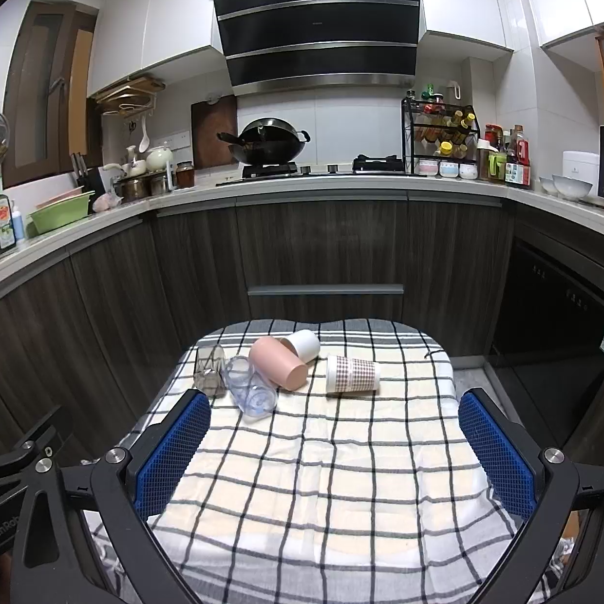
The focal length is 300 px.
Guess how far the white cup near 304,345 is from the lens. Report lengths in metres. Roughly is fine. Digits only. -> 0.59
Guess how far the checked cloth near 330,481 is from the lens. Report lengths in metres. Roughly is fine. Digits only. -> 0.37
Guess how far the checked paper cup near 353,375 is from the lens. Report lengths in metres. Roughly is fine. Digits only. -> 0.51
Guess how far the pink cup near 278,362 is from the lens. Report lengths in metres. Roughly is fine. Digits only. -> 0.53
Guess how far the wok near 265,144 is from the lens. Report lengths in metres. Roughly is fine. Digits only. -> 1.03
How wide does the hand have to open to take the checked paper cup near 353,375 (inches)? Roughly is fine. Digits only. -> 4
